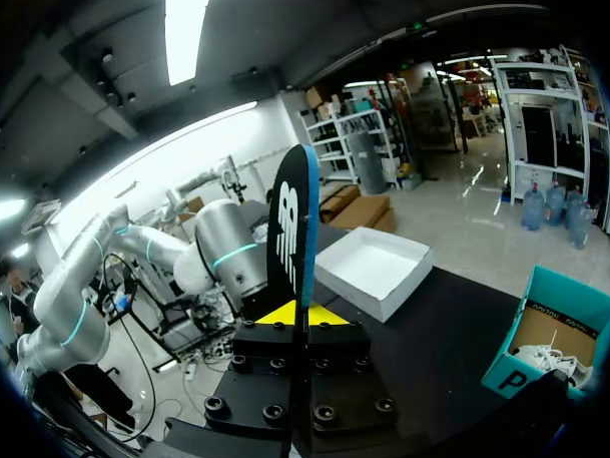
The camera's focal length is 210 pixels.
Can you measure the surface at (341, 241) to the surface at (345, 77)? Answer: Approximately 202.7 inches.
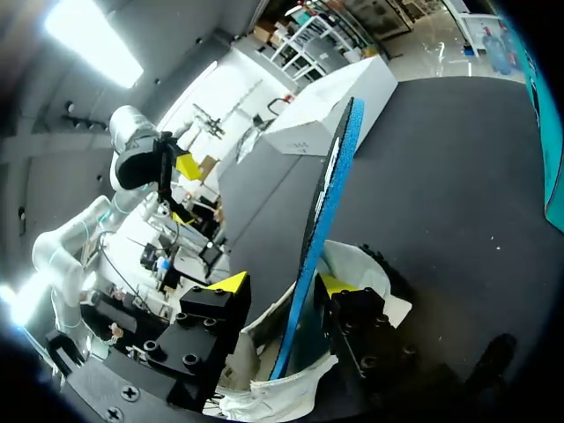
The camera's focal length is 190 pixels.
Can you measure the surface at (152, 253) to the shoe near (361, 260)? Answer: Approximately 211.7 inches.
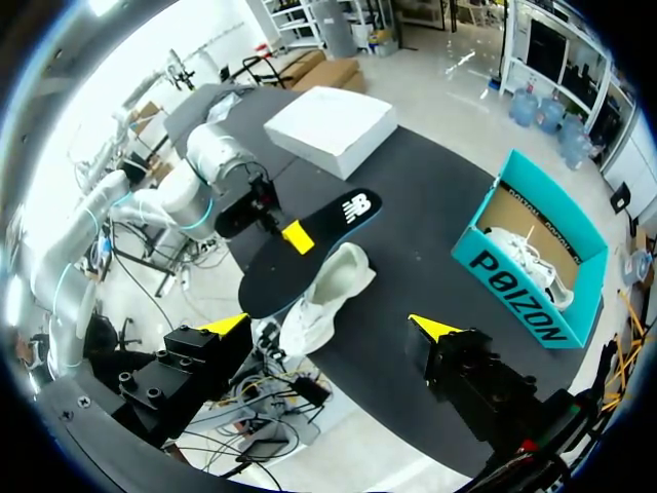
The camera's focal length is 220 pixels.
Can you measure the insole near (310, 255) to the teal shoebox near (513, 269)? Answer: Approximately 14.0 inches.
